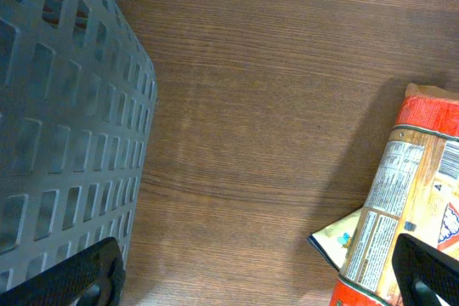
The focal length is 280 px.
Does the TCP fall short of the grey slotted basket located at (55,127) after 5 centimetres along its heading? yes
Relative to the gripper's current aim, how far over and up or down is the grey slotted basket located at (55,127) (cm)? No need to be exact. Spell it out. left by twelve centimetres, up by one centimetre
